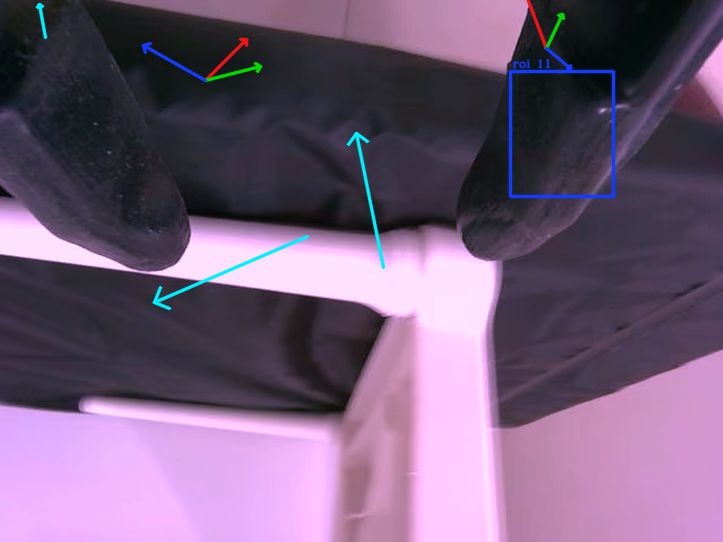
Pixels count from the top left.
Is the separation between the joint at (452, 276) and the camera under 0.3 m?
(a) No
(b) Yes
b
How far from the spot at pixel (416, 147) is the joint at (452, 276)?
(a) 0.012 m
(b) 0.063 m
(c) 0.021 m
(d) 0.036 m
b
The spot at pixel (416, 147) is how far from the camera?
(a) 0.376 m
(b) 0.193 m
b
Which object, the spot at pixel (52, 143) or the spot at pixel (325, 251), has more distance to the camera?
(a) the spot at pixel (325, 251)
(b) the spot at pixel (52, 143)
a
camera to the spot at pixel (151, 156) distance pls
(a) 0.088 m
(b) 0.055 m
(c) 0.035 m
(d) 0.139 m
a
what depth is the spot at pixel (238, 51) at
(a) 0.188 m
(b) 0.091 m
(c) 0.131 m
a
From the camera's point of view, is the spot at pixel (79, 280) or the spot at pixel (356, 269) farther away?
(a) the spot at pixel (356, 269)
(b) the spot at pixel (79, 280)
b
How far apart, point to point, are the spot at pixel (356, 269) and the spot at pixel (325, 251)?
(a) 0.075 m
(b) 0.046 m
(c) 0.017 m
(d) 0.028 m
c
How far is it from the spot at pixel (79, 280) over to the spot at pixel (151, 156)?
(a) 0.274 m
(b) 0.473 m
a
